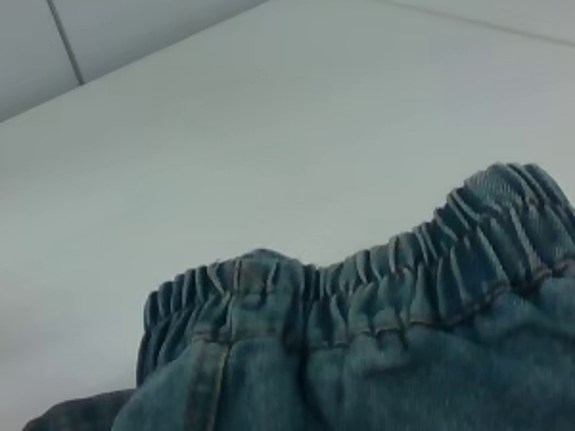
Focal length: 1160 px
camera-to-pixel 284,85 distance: 73.5 cm
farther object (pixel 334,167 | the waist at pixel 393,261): pixel 334,167
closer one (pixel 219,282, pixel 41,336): pixel 219,282
